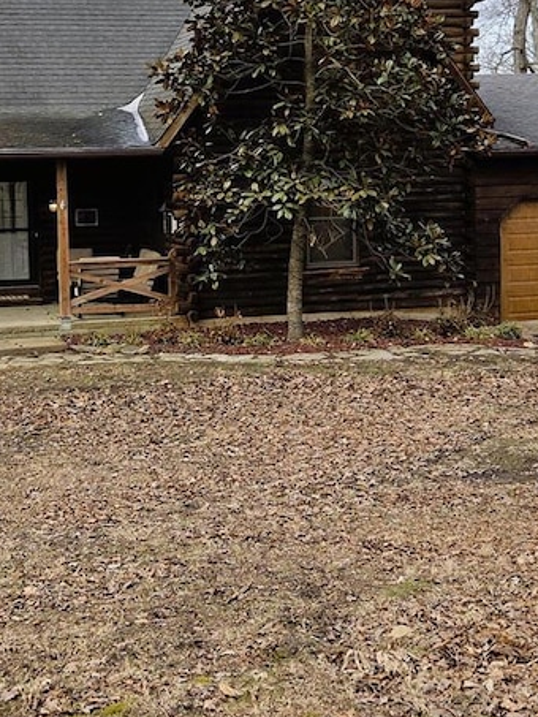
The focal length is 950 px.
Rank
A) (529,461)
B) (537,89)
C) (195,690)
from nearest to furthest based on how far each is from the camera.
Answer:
(195,690), (529,461), (537,89)

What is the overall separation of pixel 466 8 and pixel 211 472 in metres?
9.46

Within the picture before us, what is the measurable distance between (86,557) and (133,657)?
3.99 feet

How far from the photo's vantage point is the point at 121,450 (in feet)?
24.9

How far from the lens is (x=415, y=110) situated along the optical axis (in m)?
11.6

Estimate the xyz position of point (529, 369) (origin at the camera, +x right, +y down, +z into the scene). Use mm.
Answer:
(2786, 89, 10690)

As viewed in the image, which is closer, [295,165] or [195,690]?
[195,690]

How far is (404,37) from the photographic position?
11294 mm

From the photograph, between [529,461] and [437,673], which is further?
[529,461]

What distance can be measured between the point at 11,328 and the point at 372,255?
520cm

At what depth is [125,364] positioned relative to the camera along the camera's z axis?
1100cm

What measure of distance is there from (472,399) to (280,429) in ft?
6.81

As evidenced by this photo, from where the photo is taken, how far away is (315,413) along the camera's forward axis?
8.74m

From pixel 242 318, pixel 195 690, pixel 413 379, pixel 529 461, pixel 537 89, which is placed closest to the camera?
pixel 195 690

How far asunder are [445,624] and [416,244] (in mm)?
8083

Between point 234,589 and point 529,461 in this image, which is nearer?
point 234,589

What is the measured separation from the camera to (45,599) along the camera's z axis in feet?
15.8

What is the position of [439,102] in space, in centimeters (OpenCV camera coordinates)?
(211, -317, 1173)

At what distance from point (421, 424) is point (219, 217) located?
185 inches

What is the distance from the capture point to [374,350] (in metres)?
11.9

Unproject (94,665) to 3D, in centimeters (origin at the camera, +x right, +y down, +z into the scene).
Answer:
(-74, 128, 414)

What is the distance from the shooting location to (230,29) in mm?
11175

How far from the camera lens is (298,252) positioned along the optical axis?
486 inches
